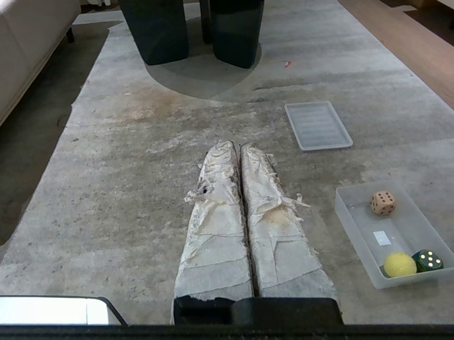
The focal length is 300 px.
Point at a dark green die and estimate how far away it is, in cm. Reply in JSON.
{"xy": [427, 260], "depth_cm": 69.2}
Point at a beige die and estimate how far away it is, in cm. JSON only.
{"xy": [382, 202], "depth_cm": 81.7}
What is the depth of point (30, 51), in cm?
125.5
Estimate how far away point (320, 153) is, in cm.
103.5
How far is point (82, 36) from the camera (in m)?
1.95
